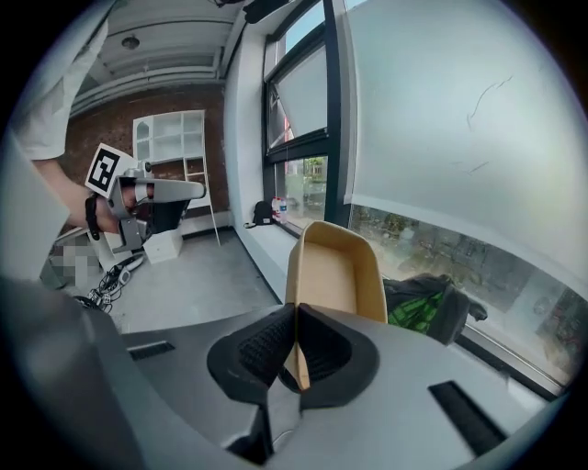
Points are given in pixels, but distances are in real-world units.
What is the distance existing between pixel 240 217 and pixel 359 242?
57.37 inches

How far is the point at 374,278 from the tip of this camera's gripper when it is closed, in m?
0.109

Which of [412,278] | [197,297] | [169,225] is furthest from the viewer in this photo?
[197,297]

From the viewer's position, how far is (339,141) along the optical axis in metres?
0.526

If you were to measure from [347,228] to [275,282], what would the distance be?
1.881 ft

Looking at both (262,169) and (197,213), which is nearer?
(262,169)

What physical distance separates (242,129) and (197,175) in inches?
43.91

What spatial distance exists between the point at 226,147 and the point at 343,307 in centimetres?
215.4

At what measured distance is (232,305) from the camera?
905 millimetres

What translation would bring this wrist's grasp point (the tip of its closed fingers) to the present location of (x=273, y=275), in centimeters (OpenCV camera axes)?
(-15.8, 21.5, 77.9)

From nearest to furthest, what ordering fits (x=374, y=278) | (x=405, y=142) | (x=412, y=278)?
(x=374, y=278) < (x=412, y=278) < (x=405, y=142)

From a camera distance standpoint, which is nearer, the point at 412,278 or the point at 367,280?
the point at 367,280

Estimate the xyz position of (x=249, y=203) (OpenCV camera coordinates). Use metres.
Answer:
(-0.482, -0.318, 1.300)

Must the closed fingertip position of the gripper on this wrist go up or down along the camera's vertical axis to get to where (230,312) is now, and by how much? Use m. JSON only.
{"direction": "down", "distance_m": 0.494}

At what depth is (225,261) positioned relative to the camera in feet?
4.585

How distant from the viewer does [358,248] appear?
176 millimetres

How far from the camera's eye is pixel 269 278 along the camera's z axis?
98.1cm

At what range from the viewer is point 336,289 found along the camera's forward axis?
157 mm

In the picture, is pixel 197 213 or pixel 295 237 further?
pixel 197 213

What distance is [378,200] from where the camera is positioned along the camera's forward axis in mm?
561

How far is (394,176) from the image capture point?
0.473m

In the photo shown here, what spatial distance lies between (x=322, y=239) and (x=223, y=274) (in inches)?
51.94

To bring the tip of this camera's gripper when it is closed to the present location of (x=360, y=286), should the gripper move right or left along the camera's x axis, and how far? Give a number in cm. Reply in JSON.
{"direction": "right", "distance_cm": 8.6}

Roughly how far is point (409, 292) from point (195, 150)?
7.955 feet

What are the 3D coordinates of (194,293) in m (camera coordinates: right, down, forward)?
(-0.873, 0.487, 0.950)

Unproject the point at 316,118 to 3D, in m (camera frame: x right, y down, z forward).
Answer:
(0.116, -0.741, 0.718)

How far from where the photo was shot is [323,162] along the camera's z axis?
80.6cm
